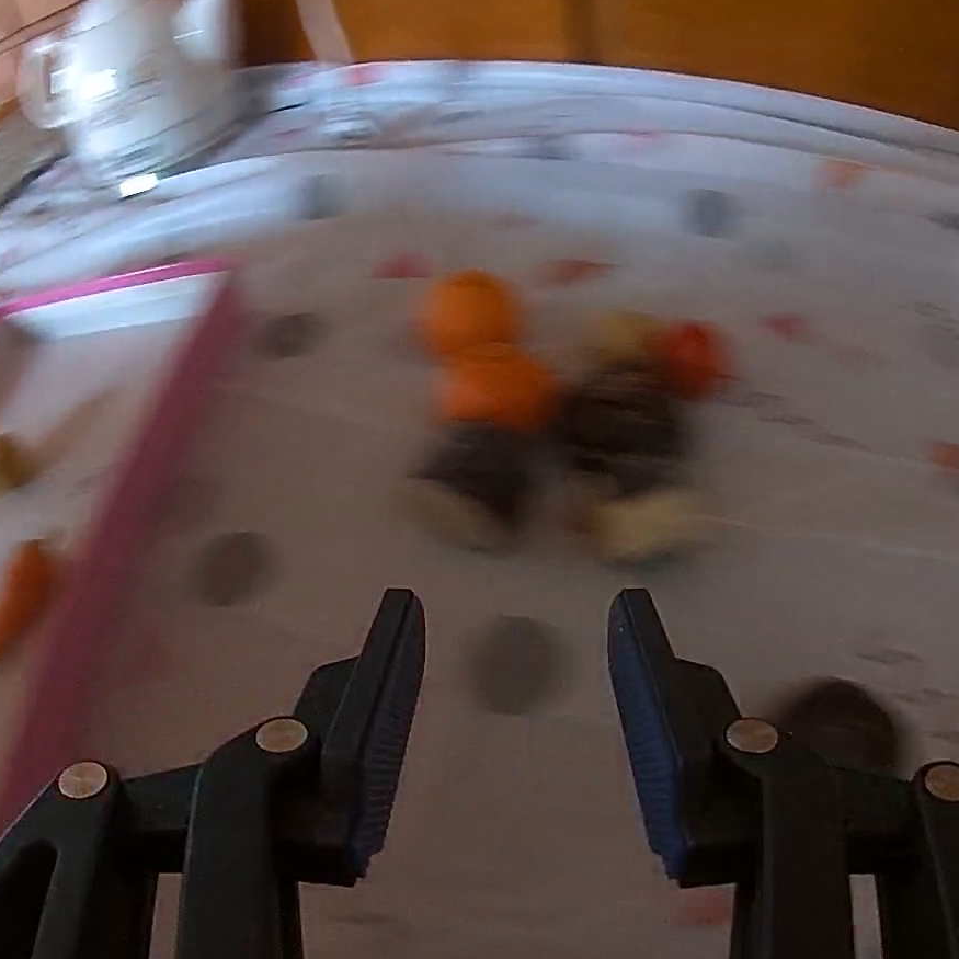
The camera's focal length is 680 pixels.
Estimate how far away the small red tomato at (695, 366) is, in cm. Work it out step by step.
Physical span: about 2.9 cm
Edges: (680, 322), (706, 395)
Span in pixels = sqrt((706 - 680)^2 + (395 - 322)^2) = 77 px
Depth = focal length * physical span / span in pixels = 680 * 2.9 / 77 = 25.6 cm
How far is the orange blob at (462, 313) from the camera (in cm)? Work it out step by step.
Physical span: about 4.0 cm
Edges: (421, 324), (516, 300)
Span in pixels = sqrt((516 - 421)^2 + (324 - 300)^2) = 98 px
Depth = focal length * physical span / span in pixels = 680 * 4.0 / 98 = 27.8 cm
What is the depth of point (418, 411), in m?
0.260
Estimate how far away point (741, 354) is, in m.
0.269
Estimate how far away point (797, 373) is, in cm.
25.9
